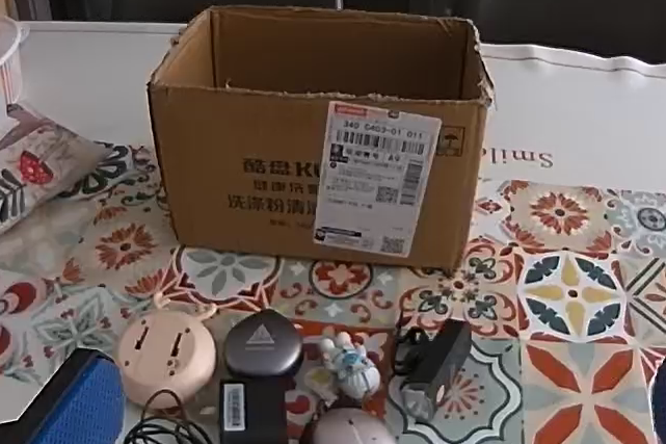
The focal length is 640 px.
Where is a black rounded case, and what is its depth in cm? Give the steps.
Pixel: (265, 346)
Edge pixels: (223, 344), (301, 344)
Span in the image = 301 - 223 = 78 px
Real span ≈ 5.3 cm
Distance from the camera = focal length × real span / span in the image = 640 × 5.3 / 78 = 43.5 cm
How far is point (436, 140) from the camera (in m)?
0.43
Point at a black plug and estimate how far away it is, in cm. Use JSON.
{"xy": [431, 360], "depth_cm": 40.7}
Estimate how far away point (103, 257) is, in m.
0.50
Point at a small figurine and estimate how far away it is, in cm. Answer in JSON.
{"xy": [350, 367], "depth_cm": 40.2}
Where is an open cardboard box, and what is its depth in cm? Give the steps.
Pixel: (322, 136)
Edge pixels: (150, 119), (482, 148)
Span in the image = √((482 - 150)² + (148 - 119)²) = 333 px
Real span ≈ 23.8 cm
Distance from the camera = focal length × real span / span in the image = 640 × 23.8 / 333 = 45.7 cm
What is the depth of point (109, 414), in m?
0.10
